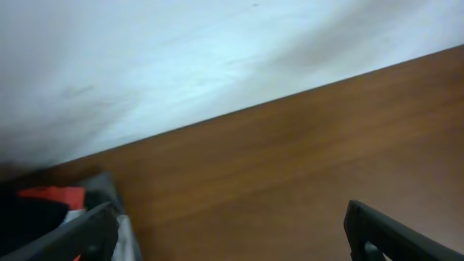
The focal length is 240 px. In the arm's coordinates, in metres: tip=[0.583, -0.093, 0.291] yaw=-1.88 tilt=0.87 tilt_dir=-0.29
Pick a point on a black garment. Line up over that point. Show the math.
Black garment: pixel (31, 216)
Going straight down, the gripper lands at: (236, 229)
Offset right in the picture: about -0.238 m
Offset up in the picture: about 0.009 m
Picture right, in the arm's axes = (cos(yaw), sin(yaw)) = (cos(-1.88), sin(-1.88)) = (-0.304, -0.953)
Picture up, in the arm's axes = (-sin(yaw), cos(yaw)) = (0.953, -0.304)
Move = offset right * picture right + offset up * picture up = -0.238 * (-0.304, -0.953) + 0.009 * (0.953, -0.304) = (0.081, 0.224) m
Target = tip + move = (0.583, -0.093) + (0.081, 0.224) = (0.664, 0.131) m
Length of the move = sqrt(0.081^2 + 0.224^2) = 0.238 m
Lined up to begin with (within 0.02 m)? 0.238 >= 0.02, so no
